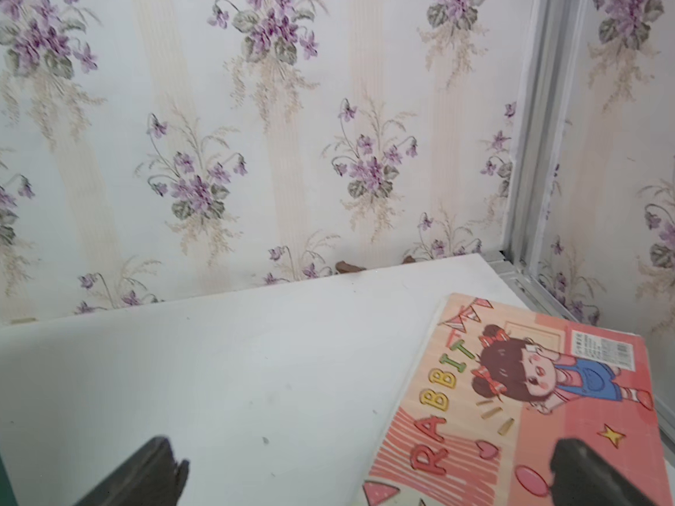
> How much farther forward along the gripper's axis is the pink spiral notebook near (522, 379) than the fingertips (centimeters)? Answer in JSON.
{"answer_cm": 20}
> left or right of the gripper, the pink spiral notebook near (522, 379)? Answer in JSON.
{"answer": "right"}
